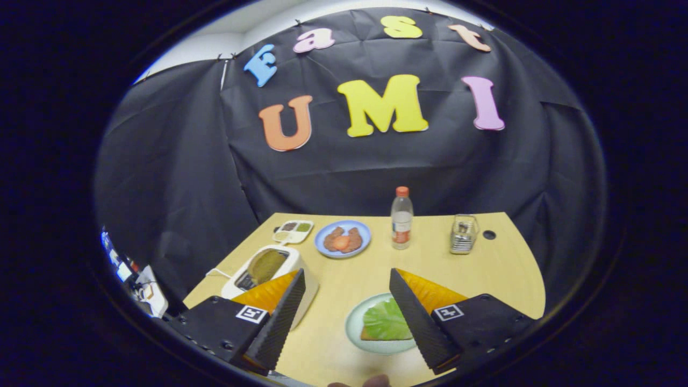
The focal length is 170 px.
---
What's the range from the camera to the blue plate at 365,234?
60.6 cm.
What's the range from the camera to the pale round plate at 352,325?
27.9 cm.
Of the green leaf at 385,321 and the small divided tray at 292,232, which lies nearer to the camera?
The green leaf.
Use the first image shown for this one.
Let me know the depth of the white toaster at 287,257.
35.2 cm.
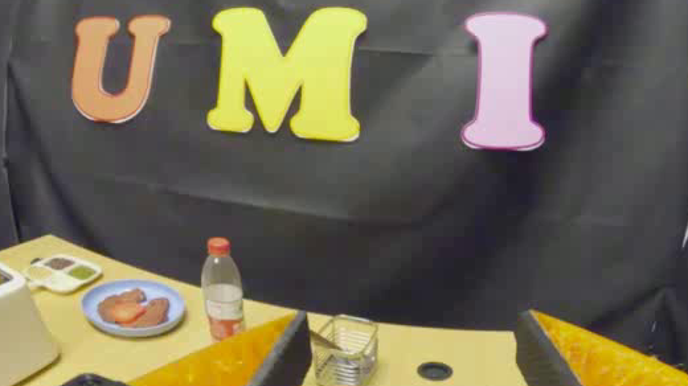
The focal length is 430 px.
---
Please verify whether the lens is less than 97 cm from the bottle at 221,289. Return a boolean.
True
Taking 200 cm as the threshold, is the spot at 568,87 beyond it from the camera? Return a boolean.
False
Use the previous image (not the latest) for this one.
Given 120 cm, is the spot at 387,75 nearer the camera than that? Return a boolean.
True
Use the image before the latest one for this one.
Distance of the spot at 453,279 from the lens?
35.5 cm.
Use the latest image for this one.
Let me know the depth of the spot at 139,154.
97.3 cm.
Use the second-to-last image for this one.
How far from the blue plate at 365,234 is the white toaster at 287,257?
32.1 cm.
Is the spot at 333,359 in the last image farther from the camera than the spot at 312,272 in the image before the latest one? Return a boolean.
True
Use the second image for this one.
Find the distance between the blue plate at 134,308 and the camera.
68.8 cm.
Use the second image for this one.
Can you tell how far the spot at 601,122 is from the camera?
72.6 cm.
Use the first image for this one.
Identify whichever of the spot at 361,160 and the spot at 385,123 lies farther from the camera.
The spot at 361,160.
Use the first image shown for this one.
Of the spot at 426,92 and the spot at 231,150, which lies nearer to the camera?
The spot at 426,92.
